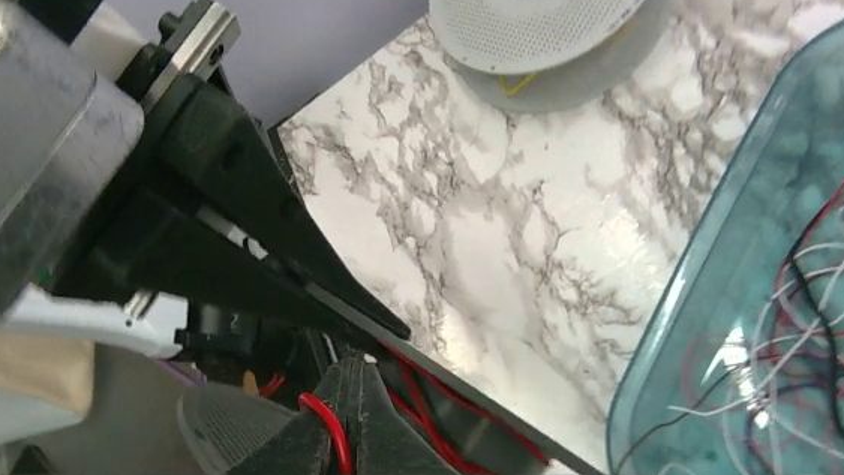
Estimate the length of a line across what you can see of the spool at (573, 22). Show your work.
Physical size ≈ 20.2 cm
Opposite edges: (430, 22), (666, 22)
Size in the image = 666 - 430 = 236 px
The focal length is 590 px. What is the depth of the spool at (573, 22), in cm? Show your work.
Distance from the camera = focal length · physical size / size in the image = 590 · 20.2 / 236 = 50.5 cm
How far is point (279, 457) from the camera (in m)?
0.086
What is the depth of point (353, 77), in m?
0.655
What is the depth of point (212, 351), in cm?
48.0
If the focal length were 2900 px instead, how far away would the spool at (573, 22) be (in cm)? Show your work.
Distance from the camera = focal length · physical size / size in the image = 2900 · 20.2 / 236 = 248.2 cm
